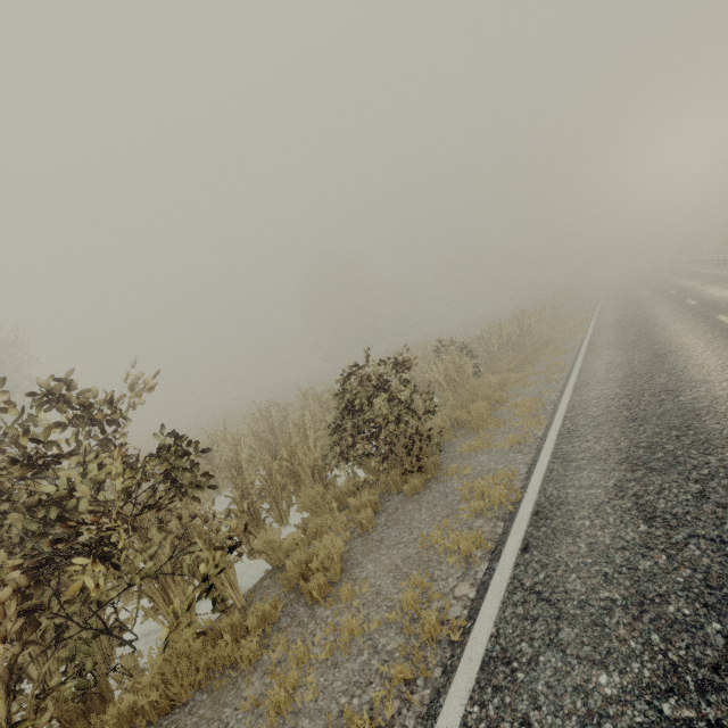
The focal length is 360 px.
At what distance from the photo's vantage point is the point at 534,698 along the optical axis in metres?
2.41

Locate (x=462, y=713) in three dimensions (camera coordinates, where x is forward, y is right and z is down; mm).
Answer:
(2490, 673, 2393)

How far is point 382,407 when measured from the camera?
21.2 feet

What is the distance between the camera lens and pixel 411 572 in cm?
435

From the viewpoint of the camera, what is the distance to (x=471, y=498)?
18.4 ft

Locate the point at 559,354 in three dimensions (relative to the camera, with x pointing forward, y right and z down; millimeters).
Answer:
(14125, 7570, -375)

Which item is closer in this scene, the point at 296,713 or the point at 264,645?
the point at 296,713

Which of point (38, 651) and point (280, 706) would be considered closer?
point (280, 706)

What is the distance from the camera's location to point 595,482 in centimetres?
459

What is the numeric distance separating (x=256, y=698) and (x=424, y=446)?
16.8ft

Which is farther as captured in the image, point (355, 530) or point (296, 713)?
point (355, 530)

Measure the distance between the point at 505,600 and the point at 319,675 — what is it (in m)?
1.85

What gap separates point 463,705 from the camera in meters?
2.54

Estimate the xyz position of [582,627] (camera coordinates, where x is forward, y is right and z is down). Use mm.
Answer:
(2773, 1668, 2006)

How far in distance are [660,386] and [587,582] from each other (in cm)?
557

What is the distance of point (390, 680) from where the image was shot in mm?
3070

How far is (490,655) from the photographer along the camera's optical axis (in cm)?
283

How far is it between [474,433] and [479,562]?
4.63m

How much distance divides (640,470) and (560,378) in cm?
644

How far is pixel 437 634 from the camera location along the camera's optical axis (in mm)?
3291

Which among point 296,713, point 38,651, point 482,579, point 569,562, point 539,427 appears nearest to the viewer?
point 296,713

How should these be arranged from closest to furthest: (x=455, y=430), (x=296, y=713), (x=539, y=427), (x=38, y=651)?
1. (x=296, y=713)
2. (x=38, y=651)
3. (x=539, y=427)
4. (x=455, y=430)
